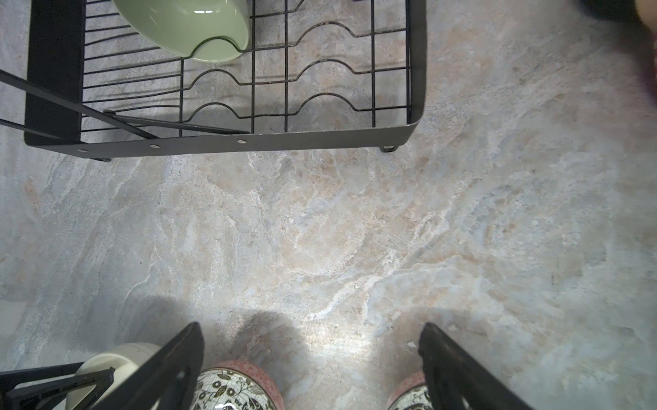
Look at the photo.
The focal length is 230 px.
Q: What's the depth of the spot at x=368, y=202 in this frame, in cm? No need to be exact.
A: 25
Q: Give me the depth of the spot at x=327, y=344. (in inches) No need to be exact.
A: 10
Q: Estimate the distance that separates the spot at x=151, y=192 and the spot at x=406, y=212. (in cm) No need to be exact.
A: 32
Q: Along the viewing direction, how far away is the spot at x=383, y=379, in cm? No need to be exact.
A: 24
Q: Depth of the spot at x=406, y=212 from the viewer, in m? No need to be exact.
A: 0.25
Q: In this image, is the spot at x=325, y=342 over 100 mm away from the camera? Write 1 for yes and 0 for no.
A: 1
